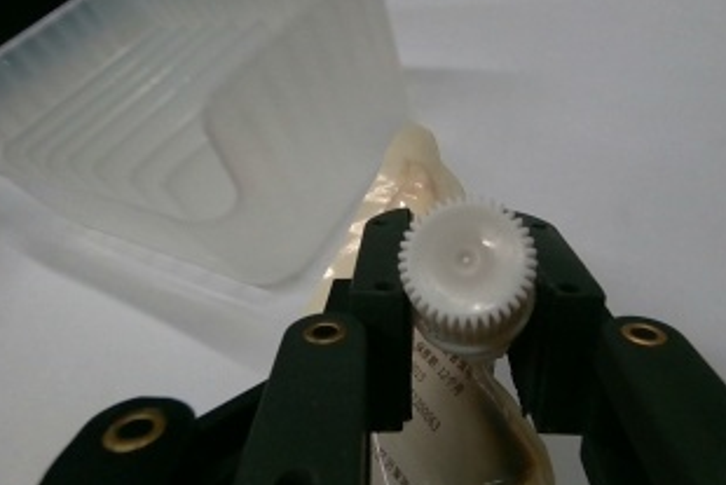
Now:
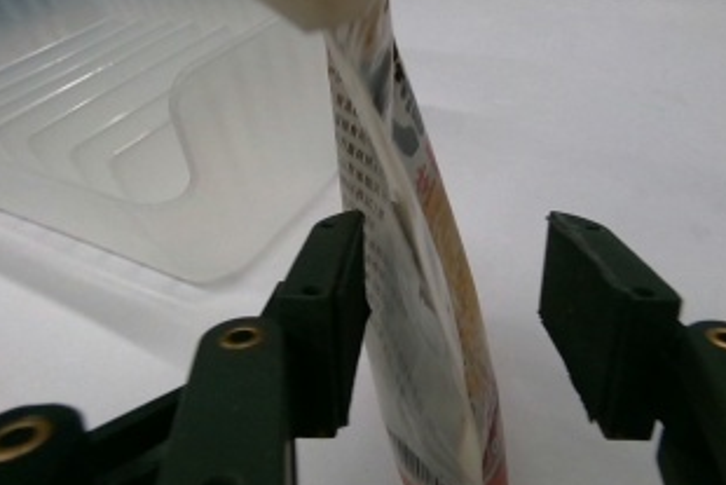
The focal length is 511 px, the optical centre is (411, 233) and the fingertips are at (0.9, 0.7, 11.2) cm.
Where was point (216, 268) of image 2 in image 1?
[276, 271]
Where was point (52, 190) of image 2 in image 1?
[123, 212]
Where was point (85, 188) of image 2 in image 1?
[148, 210]
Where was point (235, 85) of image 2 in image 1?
[268, 90]
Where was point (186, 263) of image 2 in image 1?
[247, 269]
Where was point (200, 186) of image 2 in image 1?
[248, 199]
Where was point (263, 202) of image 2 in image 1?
[312, 203]
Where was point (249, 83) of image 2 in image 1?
[281, 85]
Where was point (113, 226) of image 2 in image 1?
[179, 240]
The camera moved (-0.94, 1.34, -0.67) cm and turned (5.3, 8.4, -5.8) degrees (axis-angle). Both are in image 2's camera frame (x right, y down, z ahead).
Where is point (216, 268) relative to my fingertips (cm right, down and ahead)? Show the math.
Match in image 1: (276, 271)
Lens distortion: small
Without the rotation = (276, 271) rotated by (-5.3, -8.4, 5.8) degrees = (184, 304)
Shift in y = 304 - 268 = 36 px
Pixels from centre = 304 - 233 = 71 px
Depth = (focal length * move down - pixels from centre * move ahead) / shift = (511 * 1.34 - 71 * (-0.67)) / 36 = (684.74 - (-47.57)) / 36 = 732.31 / 36 = 20.3 cm
Right of the camera = (x - centre x) * depth / focal length = (216 - 411) * 20.3 / 511 = -7.7 cm
Down from the camera = (y - centre y) * depth / focal length = (268 - 233) * 20.3 / 511 = 1.4 cm
From the fingertips = (right, down, depth) - fingertips = (-7.7, 1.4, 20.3) - (0.9, 0.7, 11.2) = (-8.6, 0.7, 9.1) cm
Would the fingertips close on that exact spot? no
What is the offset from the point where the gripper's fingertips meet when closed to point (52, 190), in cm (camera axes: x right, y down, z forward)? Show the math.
Match in image 1: (123, 212)
Lens distortion: small
Without the rotation = (123, 212) rotated by (-5.3, -8.4, 5.8) degrees = (17, 224)
Shift in x = 17 - 52 = -35 px
Pixels from centre = 17 - 411 = -394 px
Depth = (focal length * move right - pixels from centre * move ahead) / shift = (511 * (-0.94) - (-394) * (-0.67)) / (-35) = (-480.34 - 263.98) / (-35) = -744.32 / (-35) = 21.3 cm
Right of the camera = (x - centre x) * depth / focal length = (52 - 411) * 21.3 / 511 = -15.0 cm
Down from the camera = (y - centre y) * depth / focal length = (190 - 233) * 21.3 / 511 = -1.8 cm
From the fingertips = (right, down, depth) - fingertips = (-15.0, -1.8, 21.3) - (0.9, 0.7, 11.2) = (-15.9, -2.5, 10.1) cm
Would the fingertips close on that exact spot? no
